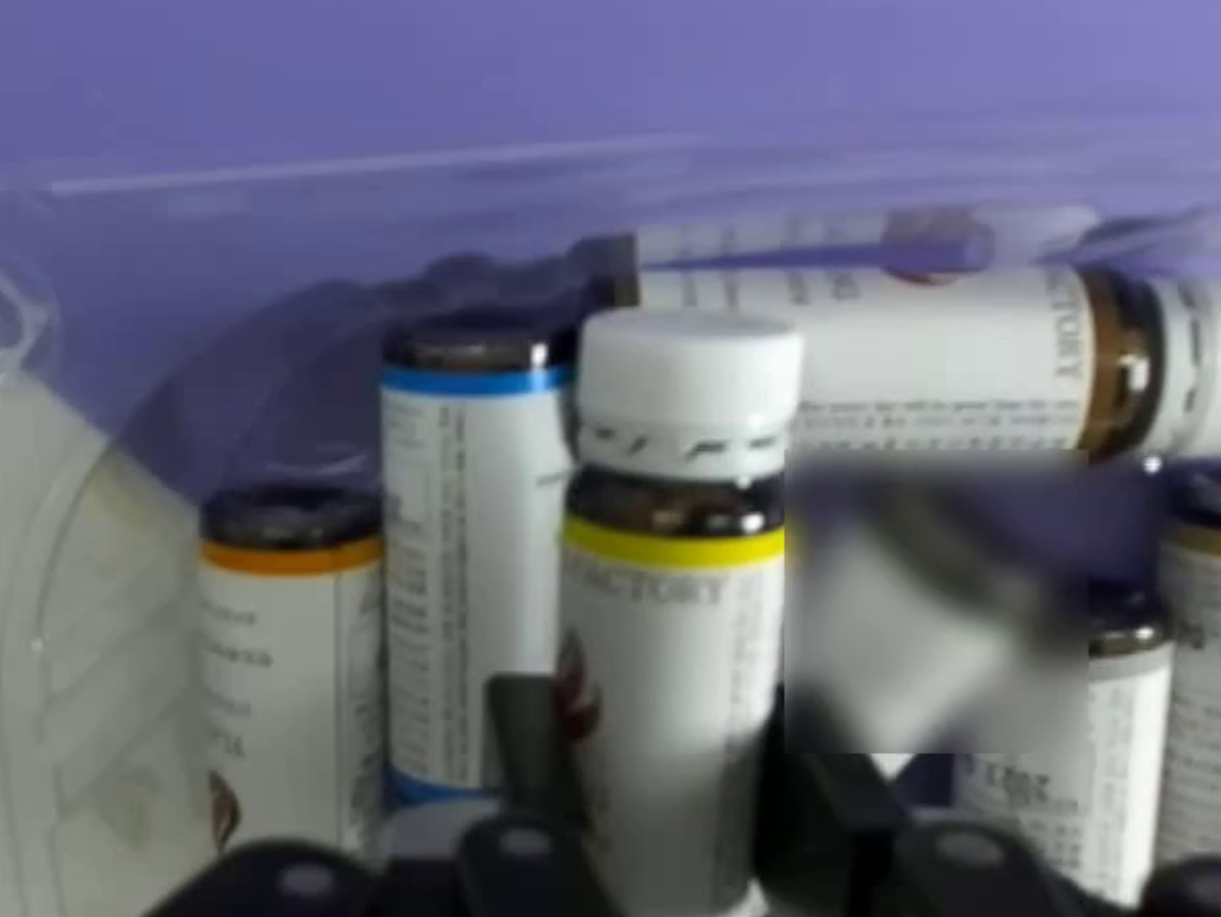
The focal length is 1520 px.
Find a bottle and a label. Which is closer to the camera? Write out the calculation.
Bottle: at (673, 580), depth ~ 15.1 cm
Label: at (479, 462), depth ~ 17.4 cm
Depths: 15.1 < 17.4
Closer to the camera: bottle
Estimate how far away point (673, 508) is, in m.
0.15
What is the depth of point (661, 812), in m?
0.16
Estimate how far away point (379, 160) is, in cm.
19.2
